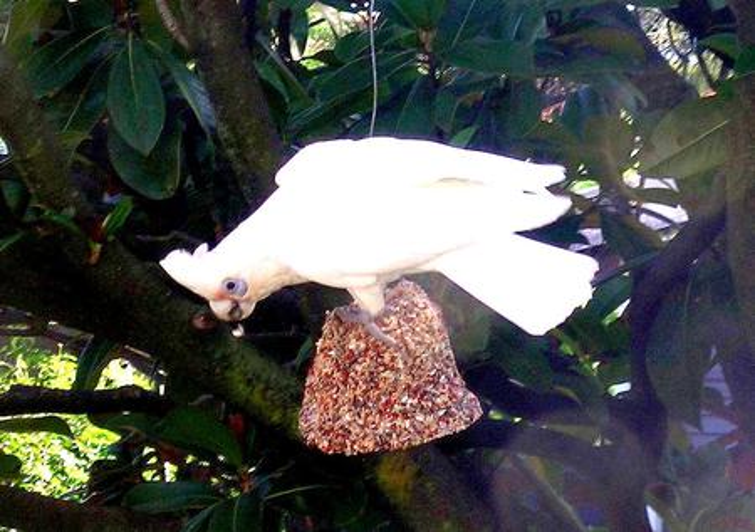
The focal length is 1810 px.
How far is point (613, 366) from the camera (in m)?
2.051
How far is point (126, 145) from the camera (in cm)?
170.4
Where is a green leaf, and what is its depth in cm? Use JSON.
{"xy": [685, 343], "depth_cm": 180.8}
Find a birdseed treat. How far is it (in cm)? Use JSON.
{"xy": [386, 381], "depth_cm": 138.0}
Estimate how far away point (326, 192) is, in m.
1.231
